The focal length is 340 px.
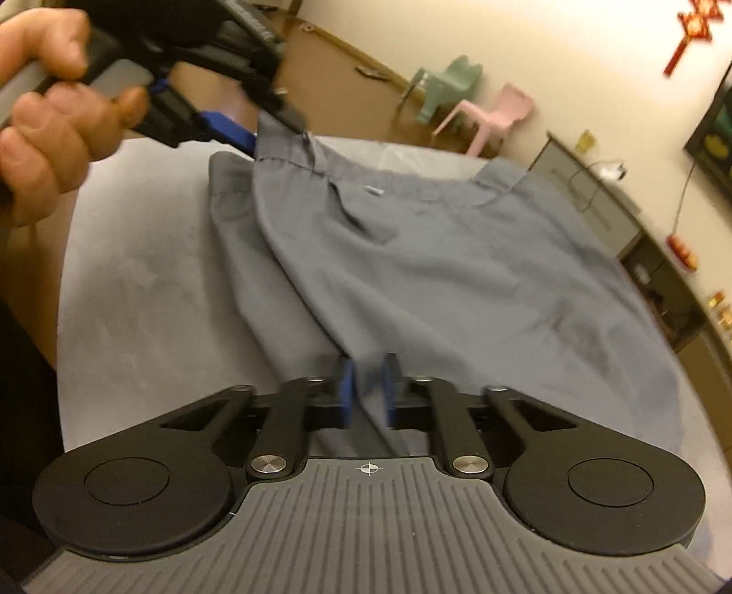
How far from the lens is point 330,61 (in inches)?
97.09

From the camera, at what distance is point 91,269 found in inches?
6.35

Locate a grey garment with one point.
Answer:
(457, 255)

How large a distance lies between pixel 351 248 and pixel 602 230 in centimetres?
146.8

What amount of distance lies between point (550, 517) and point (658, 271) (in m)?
1.760

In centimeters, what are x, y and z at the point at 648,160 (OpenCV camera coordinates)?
(139.9, -68.7, 120.6)

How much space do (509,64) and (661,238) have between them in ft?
4.717

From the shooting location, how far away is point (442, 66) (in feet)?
6.916

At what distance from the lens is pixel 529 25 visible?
1.469 metres

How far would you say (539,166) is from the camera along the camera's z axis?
1.437m

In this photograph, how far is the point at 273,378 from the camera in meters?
0.159

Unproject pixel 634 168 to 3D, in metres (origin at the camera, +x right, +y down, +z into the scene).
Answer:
(1.348, -0.658, 1.286)

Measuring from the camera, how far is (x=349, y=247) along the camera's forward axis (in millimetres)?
206

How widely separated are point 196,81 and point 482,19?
6.385ft

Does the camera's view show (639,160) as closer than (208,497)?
No

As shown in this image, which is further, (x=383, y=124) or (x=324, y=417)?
(x=383, y=124)

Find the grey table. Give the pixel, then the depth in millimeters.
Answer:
[160,283], 178 millimeters

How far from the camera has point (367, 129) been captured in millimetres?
1673

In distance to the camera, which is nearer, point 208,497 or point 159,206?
point 208,497
